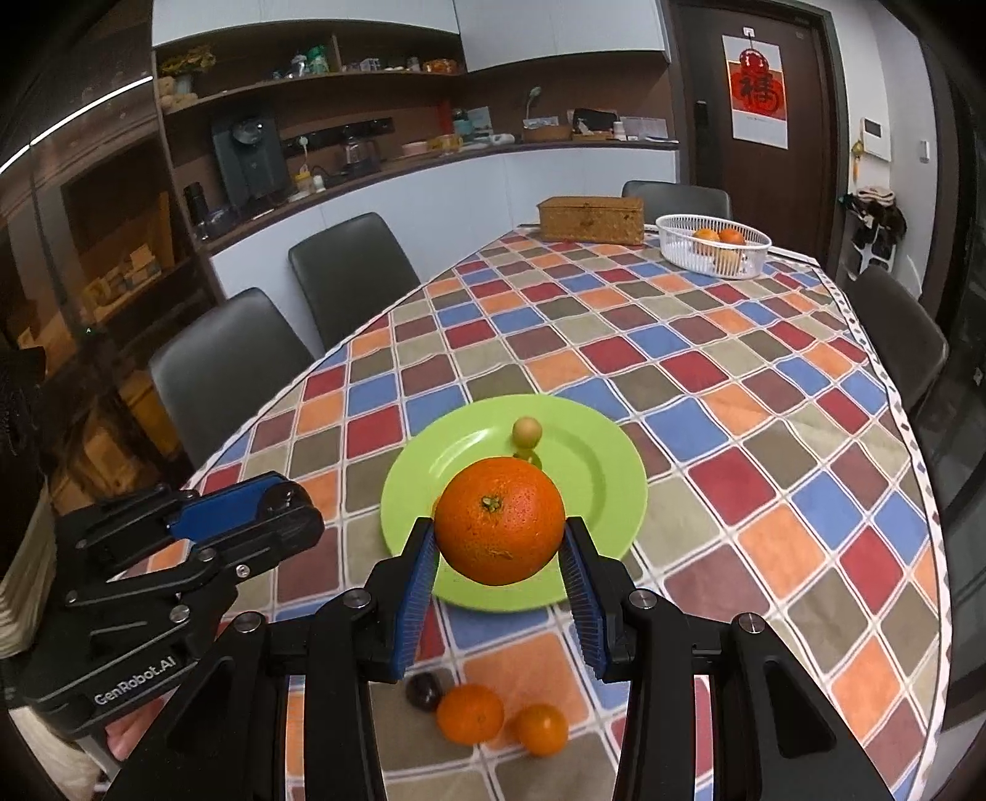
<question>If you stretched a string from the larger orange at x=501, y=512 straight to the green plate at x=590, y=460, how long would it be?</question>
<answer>Roughly 0.236 m.</answer>
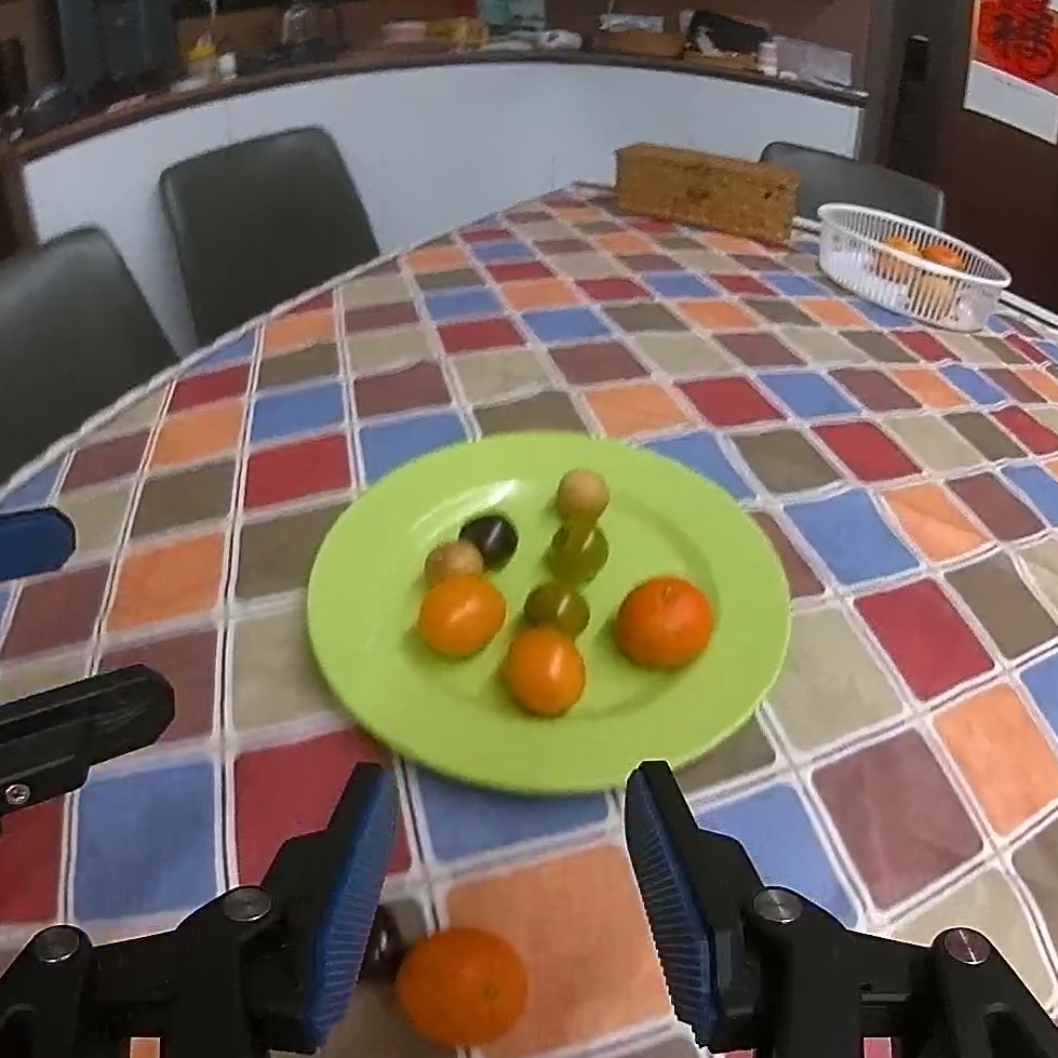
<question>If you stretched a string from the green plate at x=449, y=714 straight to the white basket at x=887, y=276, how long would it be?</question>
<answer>Roughly 0.725 m.</answer>
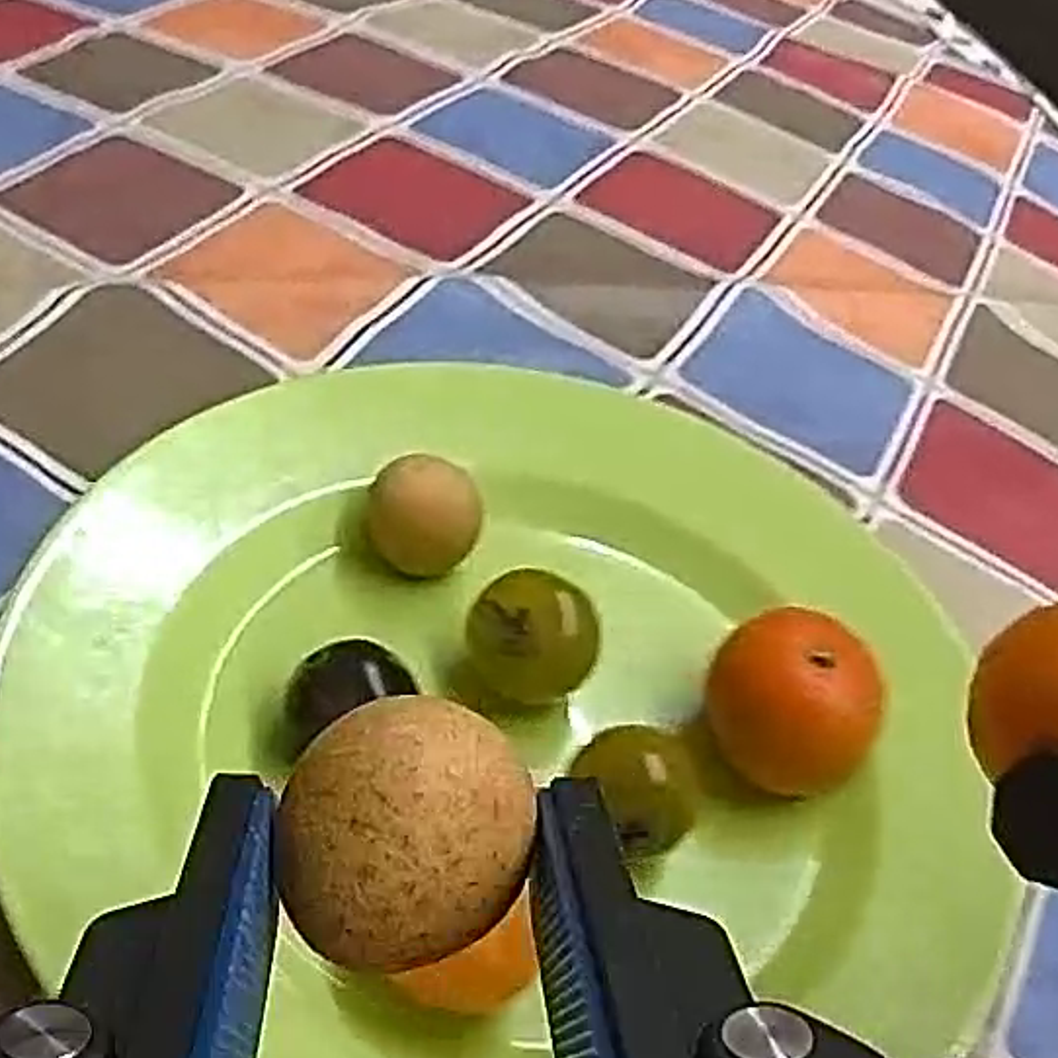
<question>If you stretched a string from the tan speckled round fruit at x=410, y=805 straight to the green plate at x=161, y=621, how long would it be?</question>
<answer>Roughly 0.153 m.</answer>
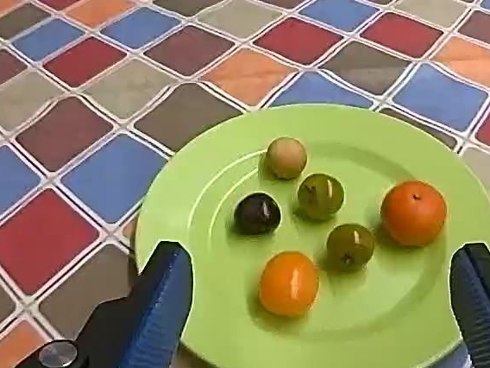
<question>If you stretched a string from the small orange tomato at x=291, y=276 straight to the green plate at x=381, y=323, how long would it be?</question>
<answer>Roughly 0.056 m.</answer>
